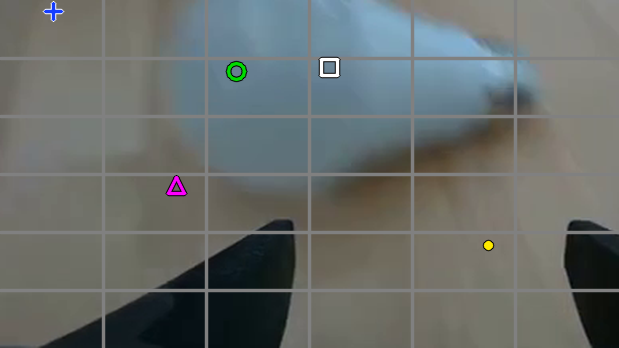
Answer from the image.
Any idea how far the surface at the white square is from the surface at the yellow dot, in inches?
2.5
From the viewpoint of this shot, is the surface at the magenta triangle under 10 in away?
yes
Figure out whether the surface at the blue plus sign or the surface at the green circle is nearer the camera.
surface at the green circle
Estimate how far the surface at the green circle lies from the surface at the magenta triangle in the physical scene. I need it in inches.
1.6
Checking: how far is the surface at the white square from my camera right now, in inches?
5.1
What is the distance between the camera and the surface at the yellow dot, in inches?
5.3
